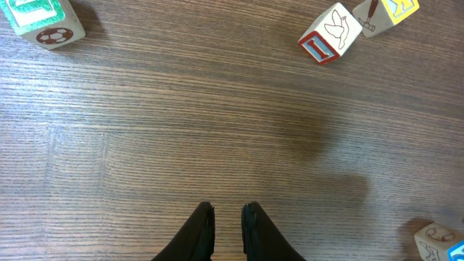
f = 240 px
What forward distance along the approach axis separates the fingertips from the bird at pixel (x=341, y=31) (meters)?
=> 0.12
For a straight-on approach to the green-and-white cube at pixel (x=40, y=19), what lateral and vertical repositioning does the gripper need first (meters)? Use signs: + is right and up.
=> -0.11, 0.07
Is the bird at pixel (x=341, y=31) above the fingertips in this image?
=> yes
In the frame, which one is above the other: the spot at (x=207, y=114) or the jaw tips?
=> the spot at (x=207, y=114)
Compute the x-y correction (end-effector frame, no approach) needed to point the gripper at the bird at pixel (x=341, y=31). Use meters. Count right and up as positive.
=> 0.08, 0.06
